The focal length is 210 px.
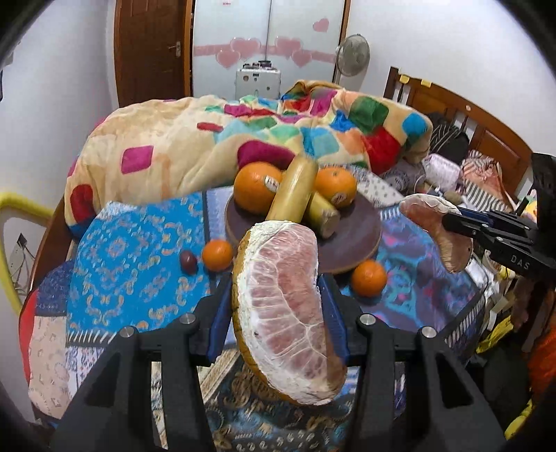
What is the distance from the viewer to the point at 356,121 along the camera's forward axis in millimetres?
693

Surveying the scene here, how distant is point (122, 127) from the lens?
46.8 cm

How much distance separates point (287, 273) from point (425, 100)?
1620 mm

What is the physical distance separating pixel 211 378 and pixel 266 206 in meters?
0.188

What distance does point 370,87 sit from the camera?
1.496m

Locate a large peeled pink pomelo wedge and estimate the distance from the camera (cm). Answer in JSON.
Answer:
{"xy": [285, 313], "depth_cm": 9.4}

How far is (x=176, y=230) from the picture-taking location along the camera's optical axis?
0.812 feet

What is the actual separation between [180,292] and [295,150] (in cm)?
45.4

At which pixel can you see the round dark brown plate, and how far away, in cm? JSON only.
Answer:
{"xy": [354, 236], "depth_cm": 24.7}

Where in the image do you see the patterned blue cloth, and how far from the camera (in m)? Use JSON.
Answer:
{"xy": [132, 250], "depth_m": 0.219}

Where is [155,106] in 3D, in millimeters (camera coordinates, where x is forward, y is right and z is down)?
(664, -500, -477)

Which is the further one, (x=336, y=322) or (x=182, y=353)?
(x=336, y=322)

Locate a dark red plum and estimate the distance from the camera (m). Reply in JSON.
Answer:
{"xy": [188, 261], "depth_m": 0.202}

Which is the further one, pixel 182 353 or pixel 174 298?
pixel 174 298

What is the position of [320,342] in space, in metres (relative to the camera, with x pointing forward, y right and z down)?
(0.091, 0.020, 0.057)

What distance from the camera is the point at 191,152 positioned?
0.467 meters

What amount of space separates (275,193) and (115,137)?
563 mm

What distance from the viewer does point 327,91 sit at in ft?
2.643

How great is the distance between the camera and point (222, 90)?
5.418ft

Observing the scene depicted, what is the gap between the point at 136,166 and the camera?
16.56 inches

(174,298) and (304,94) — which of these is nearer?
(174,298)
